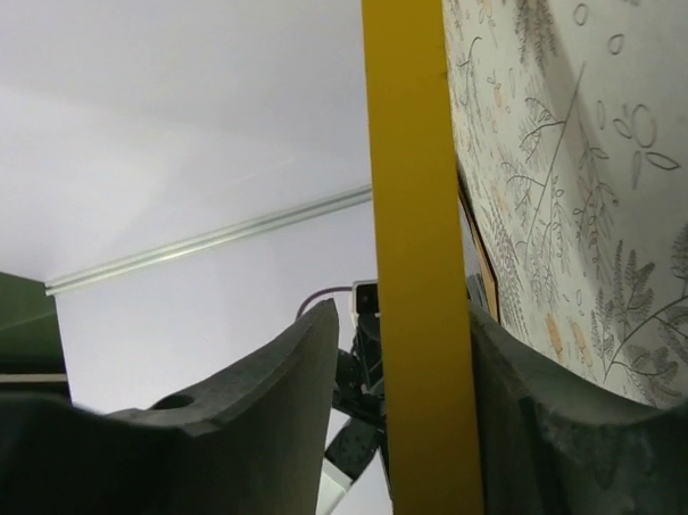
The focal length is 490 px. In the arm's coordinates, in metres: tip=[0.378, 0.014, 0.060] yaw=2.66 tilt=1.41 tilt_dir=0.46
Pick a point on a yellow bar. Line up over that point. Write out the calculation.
Yellow bar: pixel (428, 373)
Where the gripper would land: (581, 257)
Error right in the image ~ 0.003 m
Error up in the image ~ 0.042 m, after correcting for the viewing angle (in raw pixels, the point is below the landing spot)
Image right, in the arm's axes = (cos(yaw), sin(yaw)) = (cos(2.66), sin(2.66)) = (-0.886, 0.463)
Image up, in the arm's axes = (-sin(yaw), cos(yaw)) = (-0.463, -0.886)
Move = error right * image right + error up * image up = 0.003 * (-0.886, 0.463) + 0.042 * (-0.463, -0.886) = (-0.022, -0.036) m
Goal = tip + move = (0.378, 0.014) + (-0.022, -0.036) = (0.356, -0.022) m
Distance to move = sqrt((-0.022)**2 + (-0.036)**2) = 0.042 m
Lined up already (within 0.02 m)? 0.042 >= 0.02, so no
